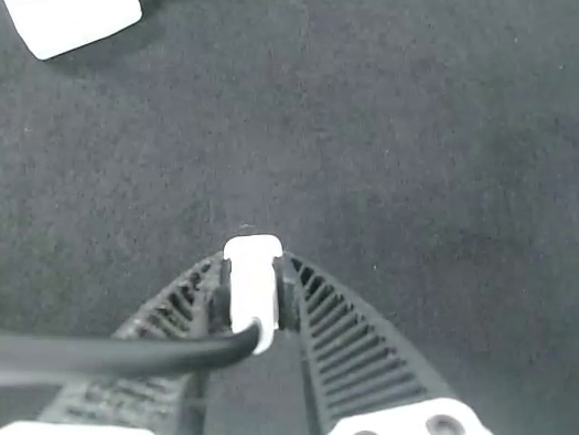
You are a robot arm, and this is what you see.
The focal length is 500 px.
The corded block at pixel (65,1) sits 20 cm from the camera.
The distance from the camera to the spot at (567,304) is 21 cm.
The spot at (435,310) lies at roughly 20 cm from the camera.
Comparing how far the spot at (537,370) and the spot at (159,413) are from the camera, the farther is the spot at (537,370).
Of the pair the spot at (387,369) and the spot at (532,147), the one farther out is the spot at (532,147).
